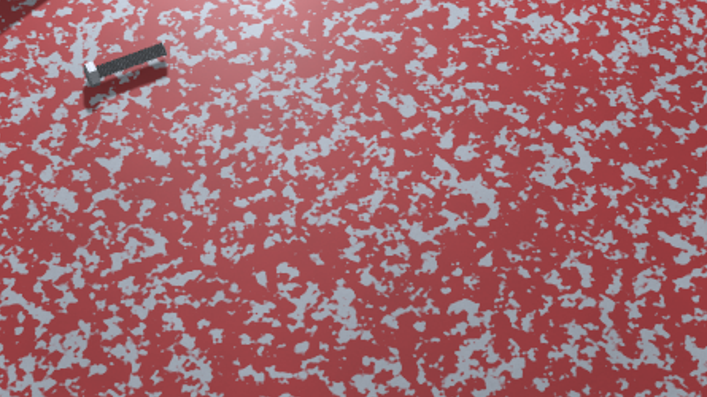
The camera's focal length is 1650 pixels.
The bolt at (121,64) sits 569 millimeters from the camera.
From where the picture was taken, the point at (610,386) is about 494 millimeters away.
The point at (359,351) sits 503 millimeters from the camera.
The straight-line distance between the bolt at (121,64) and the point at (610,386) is 202 millimeters.
